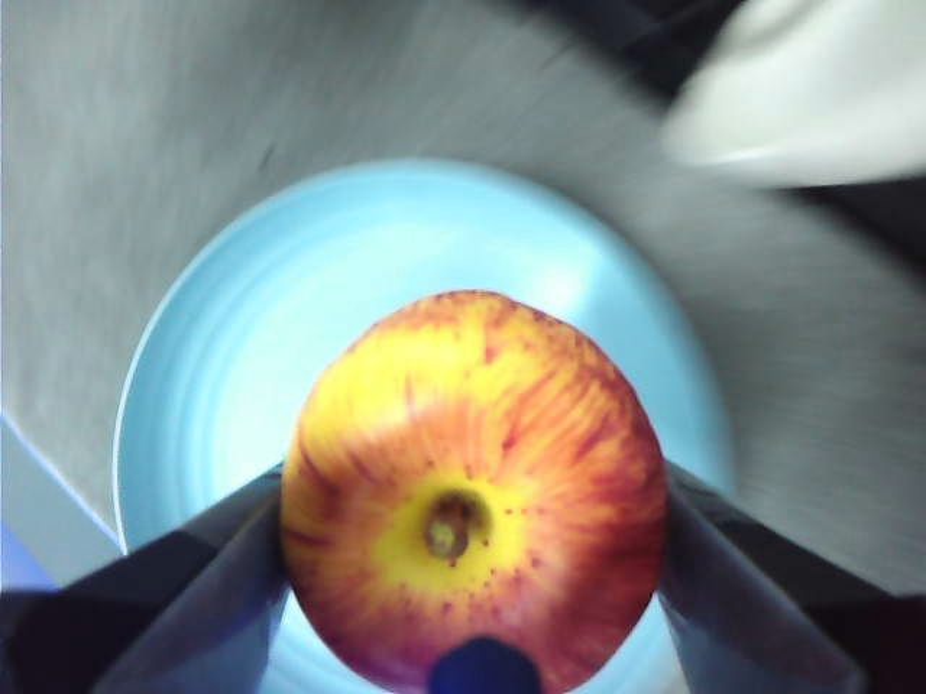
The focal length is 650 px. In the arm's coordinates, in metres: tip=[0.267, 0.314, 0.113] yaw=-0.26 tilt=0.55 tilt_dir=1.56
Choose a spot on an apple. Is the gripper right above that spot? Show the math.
Apple: at (476, 485)
Where the gripper would land: (473, 470)
Error right in the picture ≈ 0.006 m
Error up in the picture ≈ 0.000 m
Picture right, in the arm's axes = (cos(yaw), sin(yaw)) = (cos(-0.26), sin(-0.26)) = (0.966, -0.257)
Picture up, in the arm's axes = (-sin(yaw), cos(yaw)) = (0.257, 0.966)
Move = error right × picture right + error up × picture up = 0.006 × (0.966, -0.257) + 0.000 × (0.257, 0.966) = (0.006, -0.002) m
New position = tip + move = (0.267, 0.314) + (0.006, -0.002) = (0.273, 0.312) m
Distance to move = √(0.006² + (-0.002)²) = 0.006 m
Lined up (within 0.02 m)? 0.006 < 0.02, so yes
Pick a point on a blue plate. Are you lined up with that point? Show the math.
Blue plate: at (219, 376)
Where the gripper would land: (473, 470)
Error right in the picture ≈ -0.108 m
Error up in the picture ≈ 0.030 m
Picture right, in the arm's axes = (cos(yaw), sin(yaw)) = (cos(-0.26), sin(-0.26)) = (0.966, -0.257)
Picture up, in the arm's axes = (-sin(yaw), cos(yaw)) = (0.257, 0.966)
Move = error right × picture right + error up × picture up = -0.108 × (0.966, -0.257) + 0.030 × (0.257, 0.966) = (-0.097, 0.057) m
New position = tip + move = (0.267, 0.314) + (-0.097, 0.057) = (0.170, 0.371) m
Distance to move = √((-0.097)² + 0.057²) = 0.113 m
Lined up (within 0.02 m)? 0.113 ≥ 0.02, so no
